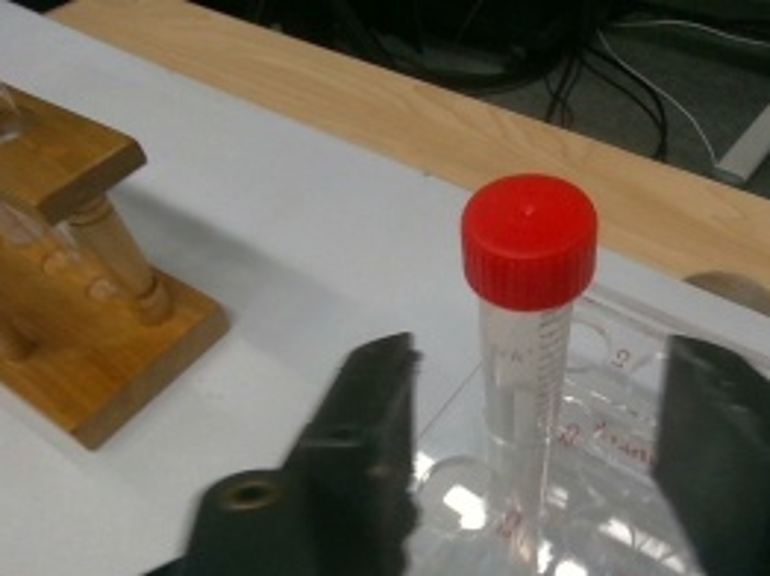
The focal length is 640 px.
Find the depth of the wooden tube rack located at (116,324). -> 23.7cm
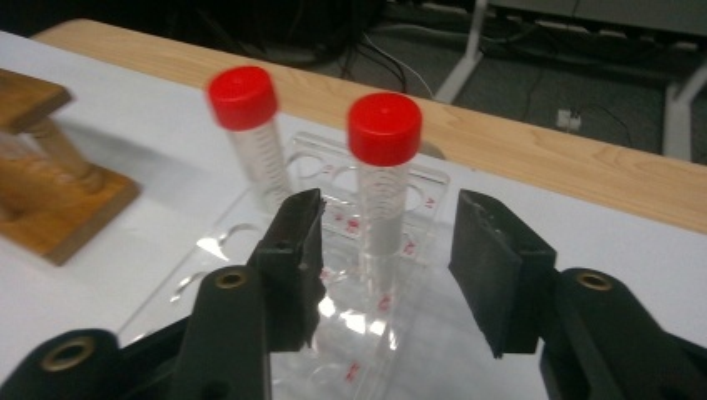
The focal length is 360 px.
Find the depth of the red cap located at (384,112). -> 9.7cm
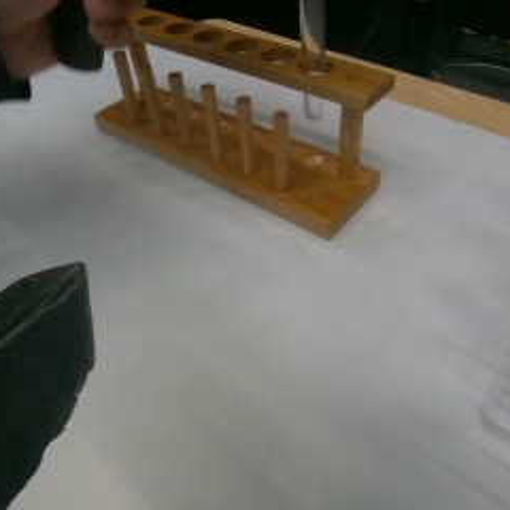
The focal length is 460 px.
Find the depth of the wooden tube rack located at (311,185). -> 31.6cm
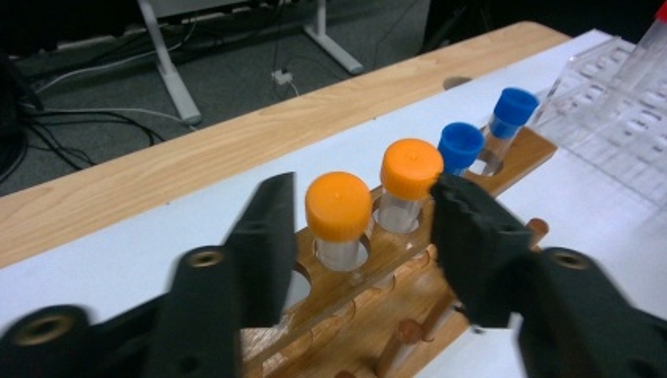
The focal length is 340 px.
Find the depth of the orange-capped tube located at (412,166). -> 11.6cm
